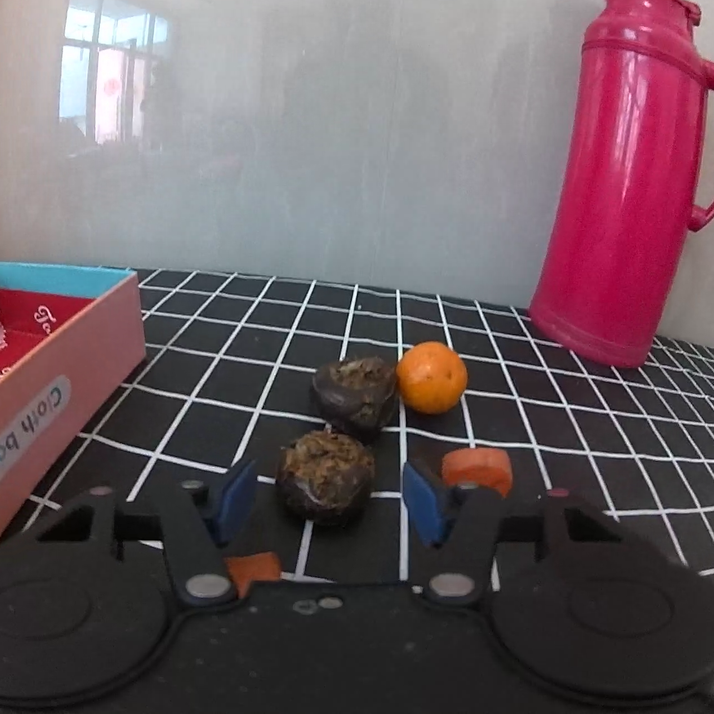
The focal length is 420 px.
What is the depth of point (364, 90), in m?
0.316
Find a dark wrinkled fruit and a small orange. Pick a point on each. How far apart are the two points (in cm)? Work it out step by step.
Dark wrinkled fruit: pixel (327, 474), depth ~ 15.4 cm
Small orange: pixel (432, 376), depth ~ 20.8 cm
Offset across the image ~ 6.4 cm
Depth offset = 20.8 - 15.4 = 5.4 cm
Straight-line distance = sqrt(offset across the image**2 + depth offset**2) = sqrt(6.4**2 + 5.4**2) = 8.4 cm
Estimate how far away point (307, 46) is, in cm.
29.7
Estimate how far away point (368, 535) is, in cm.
15.6
